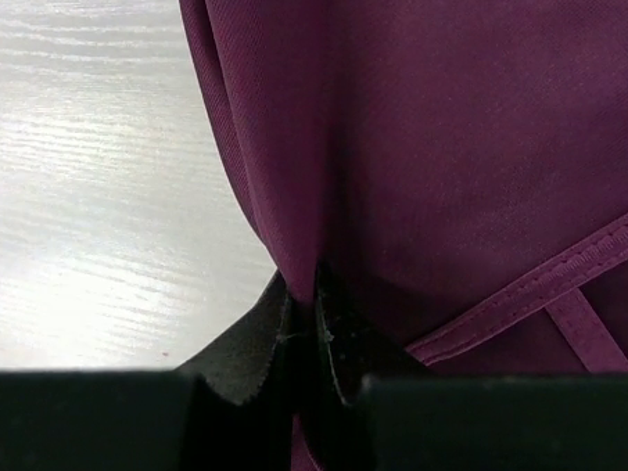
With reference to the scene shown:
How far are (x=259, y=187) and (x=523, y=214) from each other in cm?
6.2

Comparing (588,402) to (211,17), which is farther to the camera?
(211,17)

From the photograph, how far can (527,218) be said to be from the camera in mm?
120

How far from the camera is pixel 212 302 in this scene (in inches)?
6.83

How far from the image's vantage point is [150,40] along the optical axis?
151 mm

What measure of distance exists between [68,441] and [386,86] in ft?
0.355

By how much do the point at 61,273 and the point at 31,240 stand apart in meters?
0.017

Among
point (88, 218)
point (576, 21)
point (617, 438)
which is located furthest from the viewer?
point (88, 218)

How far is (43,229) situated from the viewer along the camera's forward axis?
7.74 inches

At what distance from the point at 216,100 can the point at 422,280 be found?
6.9 centimetres

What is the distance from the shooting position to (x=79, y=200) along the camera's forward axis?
18.4cm

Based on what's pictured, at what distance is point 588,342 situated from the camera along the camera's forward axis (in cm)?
12.0

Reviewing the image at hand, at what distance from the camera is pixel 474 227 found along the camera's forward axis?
125 millimetres

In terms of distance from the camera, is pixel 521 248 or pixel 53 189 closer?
pixel 521 248

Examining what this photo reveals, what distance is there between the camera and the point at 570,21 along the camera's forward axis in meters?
0.105

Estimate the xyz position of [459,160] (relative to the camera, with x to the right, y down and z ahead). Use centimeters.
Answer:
(3.3, -1.7, 12.2)

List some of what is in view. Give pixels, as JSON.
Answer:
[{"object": "stitched hem band", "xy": [618, 247]}]

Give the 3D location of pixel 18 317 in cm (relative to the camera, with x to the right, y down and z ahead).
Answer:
(-12.0, 3.4, 22.1)
